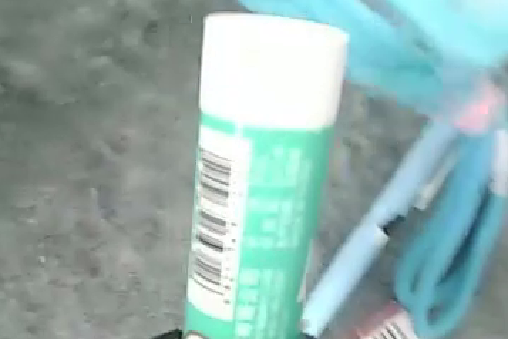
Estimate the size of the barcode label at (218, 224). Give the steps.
Physical size ≈ 3.2 cm
Edges: (211, 316), (225, 134)
Apparent size = √((225 - 211)² + (316 - 134)²) = 183 px
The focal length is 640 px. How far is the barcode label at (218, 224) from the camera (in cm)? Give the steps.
Distance = focal length · physical size / apparent size = 640 · 3.2 / 183 = 11.2 cm
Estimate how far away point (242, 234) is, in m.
0.106
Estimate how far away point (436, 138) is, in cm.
21.8
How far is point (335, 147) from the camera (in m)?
0.218
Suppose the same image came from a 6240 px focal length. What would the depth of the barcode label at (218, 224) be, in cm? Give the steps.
Distance = focal length · physical size / apparent size = 6240 · 3.2 / 183 = 109.1 cm
